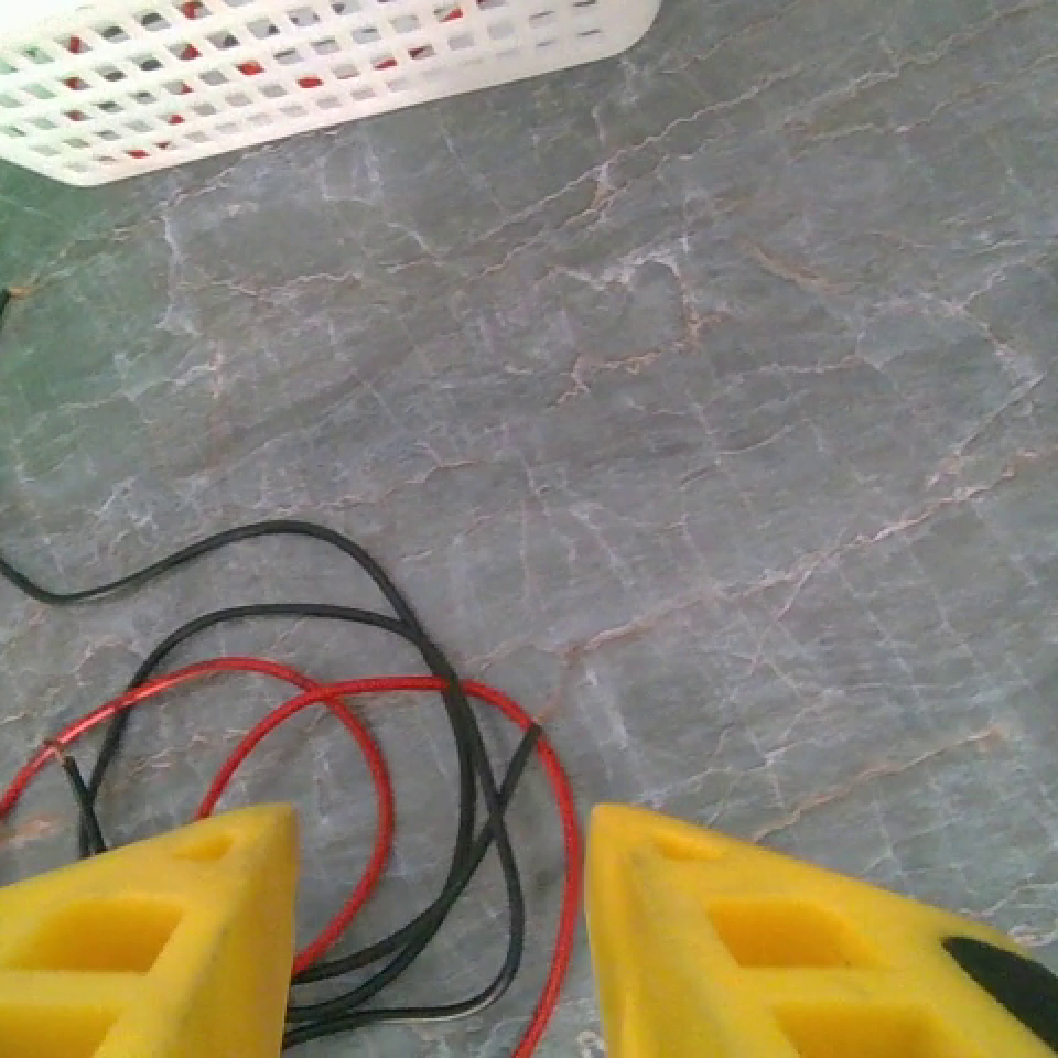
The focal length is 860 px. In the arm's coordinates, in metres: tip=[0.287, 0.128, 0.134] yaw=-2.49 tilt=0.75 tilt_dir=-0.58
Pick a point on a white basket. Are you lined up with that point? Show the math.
White basket: pixel (102, 89)
Spot straight below the gripper: (594, 786)
Error right in the picture ≈ -0.110 m
Error up in the picture ≈ 0.173 m
Picture right, in the arm's axes = (cos(yaw), sin(yaw)) = (cos(-2.49), sin(-2.49)) = (-0.795, -0.606)
Picture up, in the arm's axes = (-sin(yaw), cos(yaw)) = (0.606, -0.795)
Move = error right × picture right + error up × picture up = -0.110 × (-0.795, -0.606) + 0.173 × (0.606, -0.795) = (0.192, -0.071) m
New position = tip + move = (0.287, 0.128) + (0.192, -0.071) = (0.479, 0.057) m
Length of the move = √(0.192² + (-0.071)²) = 0.205 m
Lined up (within 0.02 m)? 0.205 ≥ 0.02, so no
